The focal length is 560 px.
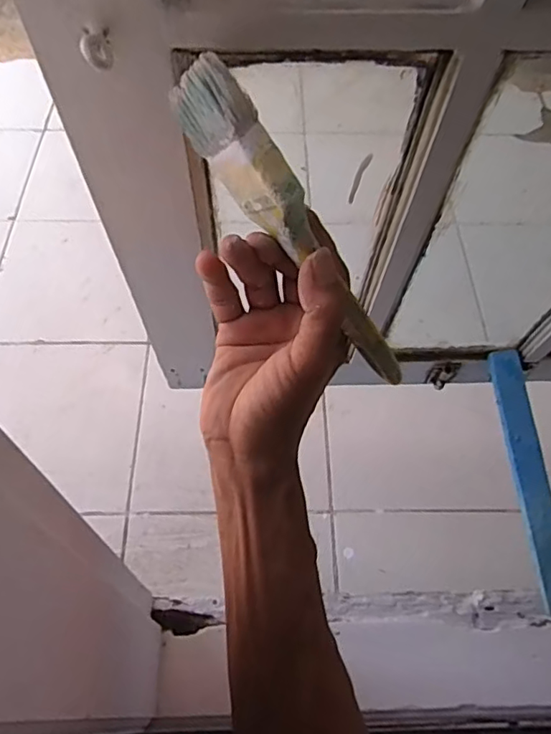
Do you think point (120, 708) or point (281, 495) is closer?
point (281, 495)

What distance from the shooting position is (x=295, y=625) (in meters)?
0.31

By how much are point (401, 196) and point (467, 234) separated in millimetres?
975

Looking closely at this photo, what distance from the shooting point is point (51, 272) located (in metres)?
1.16

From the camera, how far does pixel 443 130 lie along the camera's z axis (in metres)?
0.31

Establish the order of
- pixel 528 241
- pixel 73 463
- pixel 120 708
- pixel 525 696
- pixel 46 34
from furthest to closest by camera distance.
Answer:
1. pixel 528 241
2. pixel 73 463
3. pixel 525 696
4. pixel 120 708
5. pixel 46 34

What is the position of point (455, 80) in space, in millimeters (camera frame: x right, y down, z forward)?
(91, -145, 283)

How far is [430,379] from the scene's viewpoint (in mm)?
650

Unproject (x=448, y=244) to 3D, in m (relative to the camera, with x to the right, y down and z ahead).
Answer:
(0.372, -0.264, 1.211)

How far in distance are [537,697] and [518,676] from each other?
0.87 inches

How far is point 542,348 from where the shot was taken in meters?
0.58

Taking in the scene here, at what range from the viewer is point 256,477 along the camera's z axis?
31.0 cm

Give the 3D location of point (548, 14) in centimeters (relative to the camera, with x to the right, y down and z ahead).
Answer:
(12.4, -16.0, 25.5)

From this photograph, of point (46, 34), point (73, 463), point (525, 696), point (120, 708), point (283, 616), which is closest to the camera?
point (46, 34)

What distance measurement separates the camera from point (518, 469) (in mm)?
576

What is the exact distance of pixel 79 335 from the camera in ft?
3.52

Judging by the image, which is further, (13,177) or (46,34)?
(13,177)

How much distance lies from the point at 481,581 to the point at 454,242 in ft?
2.34

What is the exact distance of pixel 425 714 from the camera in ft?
1.65

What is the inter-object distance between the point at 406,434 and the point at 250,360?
67.8 cm

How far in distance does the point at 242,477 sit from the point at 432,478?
69.8 cm

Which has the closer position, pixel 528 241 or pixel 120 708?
pixel 120 708

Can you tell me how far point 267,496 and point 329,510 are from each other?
0.62 metres
